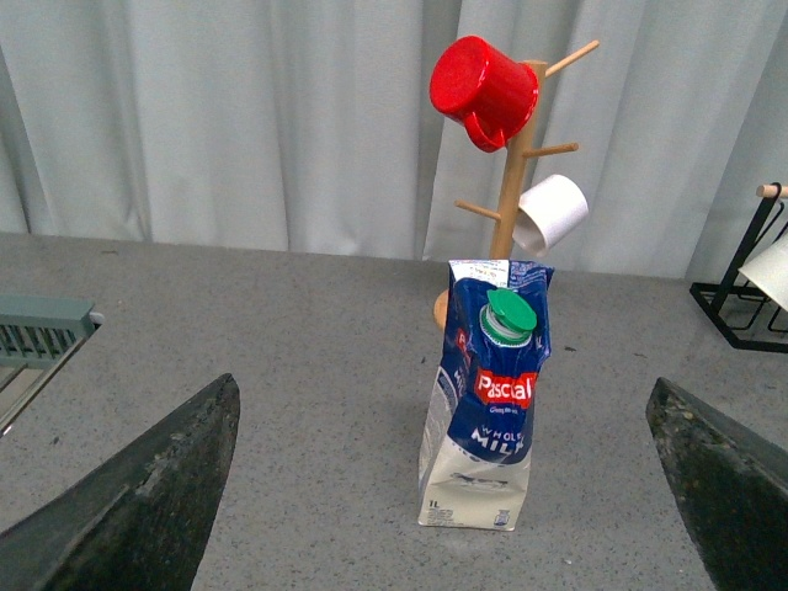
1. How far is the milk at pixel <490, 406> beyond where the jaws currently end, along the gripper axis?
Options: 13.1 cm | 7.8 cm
13.1 cm
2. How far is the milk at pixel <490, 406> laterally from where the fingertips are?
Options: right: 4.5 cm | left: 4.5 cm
right: 4.5 cm
